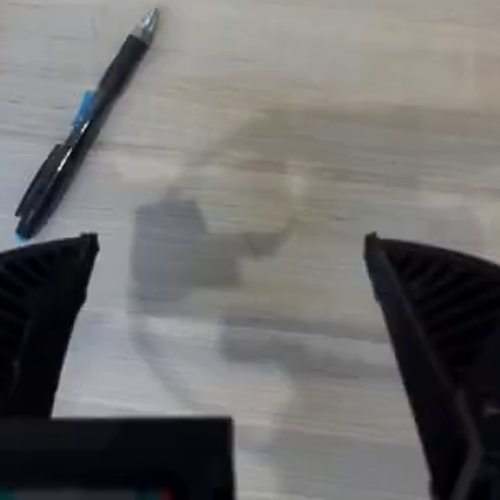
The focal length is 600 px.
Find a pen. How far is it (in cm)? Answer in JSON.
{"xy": [84, 125], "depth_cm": 32.9}
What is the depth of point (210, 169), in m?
0.335
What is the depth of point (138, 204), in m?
0.337
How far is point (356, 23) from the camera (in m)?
0.328
